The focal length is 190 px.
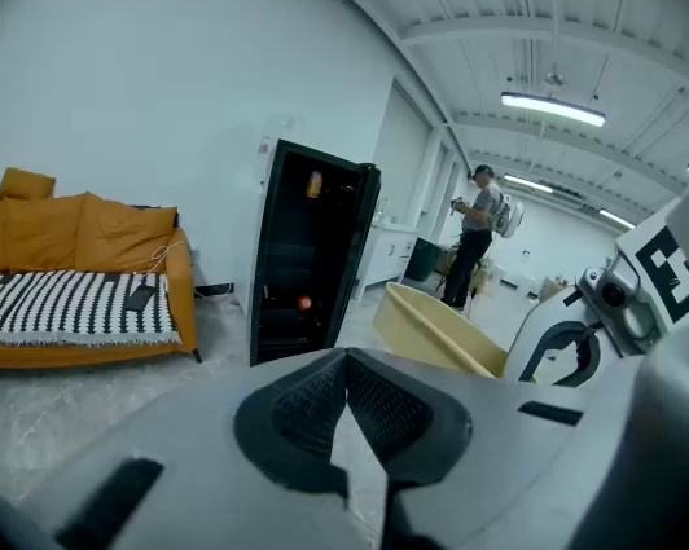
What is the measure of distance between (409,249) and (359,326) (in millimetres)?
1292

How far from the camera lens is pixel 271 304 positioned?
1019 mm

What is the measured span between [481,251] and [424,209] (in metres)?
1.96

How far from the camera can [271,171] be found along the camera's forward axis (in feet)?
1.90

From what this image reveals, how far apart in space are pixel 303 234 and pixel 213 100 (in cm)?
99.5

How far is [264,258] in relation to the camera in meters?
0.70

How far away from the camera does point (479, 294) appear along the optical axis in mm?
3136

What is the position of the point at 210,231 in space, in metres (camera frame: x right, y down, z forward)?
(-0.898, -0.279, 1.128)

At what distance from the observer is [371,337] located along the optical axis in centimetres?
144.1

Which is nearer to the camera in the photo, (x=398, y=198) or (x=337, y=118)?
(x=337, y=118)

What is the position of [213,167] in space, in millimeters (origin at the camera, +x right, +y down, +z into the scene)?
(-811, -643, 948)

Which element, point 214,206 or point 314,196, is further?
point 214,206

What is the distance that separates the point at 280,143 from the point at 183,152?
788 millimetres

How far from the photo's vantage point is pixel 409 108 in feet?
6.67

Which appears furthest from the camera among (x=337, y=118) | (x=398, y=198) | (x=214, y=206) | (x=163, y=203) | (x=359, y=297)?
(x=398, y=198)

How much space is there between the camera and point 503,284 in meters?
4.37

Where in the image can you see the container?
(439, 333)

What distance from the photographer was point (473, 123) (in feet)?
7.13
